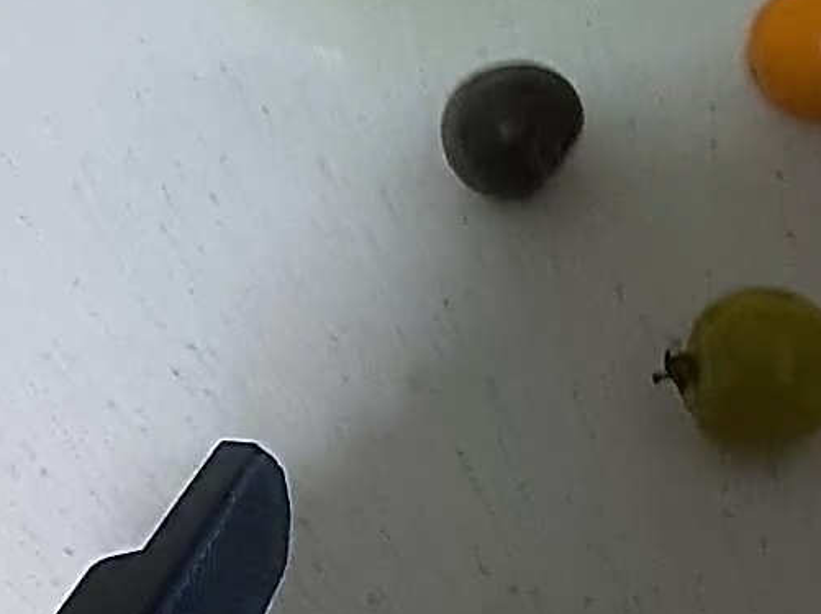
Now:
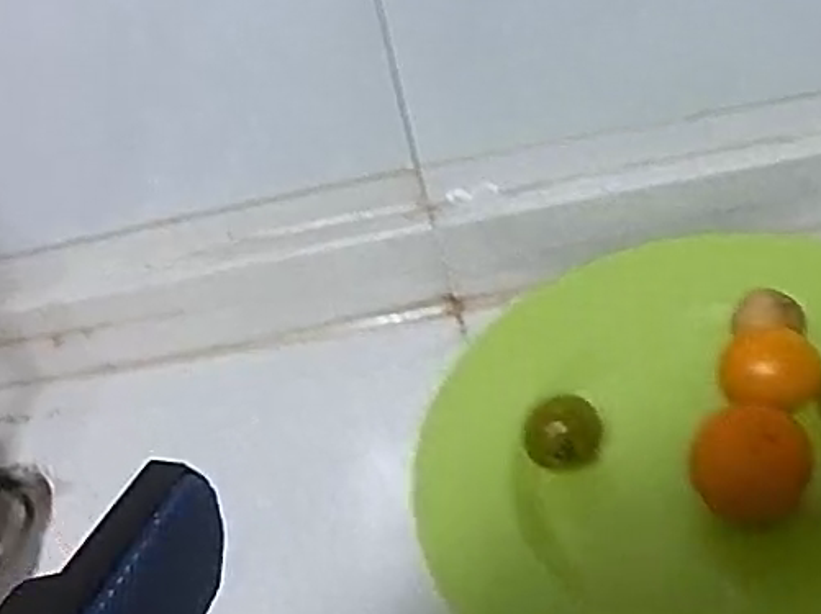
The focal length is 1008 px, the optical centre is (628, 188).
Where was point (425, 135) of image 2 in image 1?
out of view
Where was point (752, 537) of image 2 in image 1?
out of view
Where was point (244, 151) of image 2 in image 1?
out of view
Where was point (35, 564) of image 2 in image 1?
out of view
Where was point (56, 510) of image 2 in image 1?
out of view
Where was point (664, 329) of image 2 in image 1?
out of view
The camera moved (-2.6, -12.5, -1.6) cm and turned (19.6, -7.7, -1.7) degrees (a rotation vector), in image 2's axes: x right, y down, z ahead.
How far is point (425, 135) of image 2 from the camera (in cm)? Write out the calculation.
Match in image 1: out of view, so can't triangulate
Depth by eye ≈ 40.8 cm
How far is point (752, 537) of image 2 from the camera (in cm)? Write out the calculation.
Match in image 1: out of view, so can't triangulate
Depth by eye ≈ 31.9 cm
